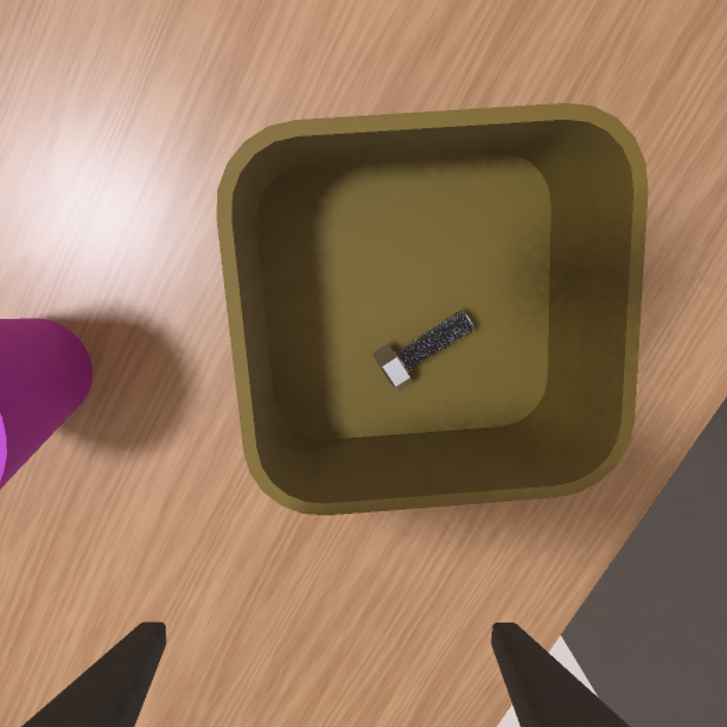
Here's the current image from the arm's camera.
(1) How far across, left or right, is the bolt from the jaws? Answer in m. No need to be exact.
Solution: 0.04 right
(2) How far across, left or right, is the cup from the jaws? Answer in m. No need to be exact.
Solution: 0.10 left
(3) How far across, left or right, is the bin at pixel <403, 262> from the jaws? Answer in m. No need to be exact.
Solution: 0.03 right
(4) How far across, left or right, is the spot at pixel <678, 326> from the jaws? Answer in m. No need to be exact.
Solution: 0.16 right
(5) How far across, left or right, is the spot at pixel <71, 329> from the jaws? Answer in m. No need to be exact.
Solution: 0.12 left
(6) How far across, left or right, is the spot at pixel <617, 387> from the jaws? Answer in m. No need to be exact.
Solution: 0.10 right
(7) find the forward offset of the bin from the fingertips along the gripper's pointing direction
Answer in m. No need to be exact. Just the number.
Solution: 0.14
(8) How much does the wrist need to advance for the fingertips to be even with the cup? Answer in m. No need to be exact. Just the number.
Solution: 0.06
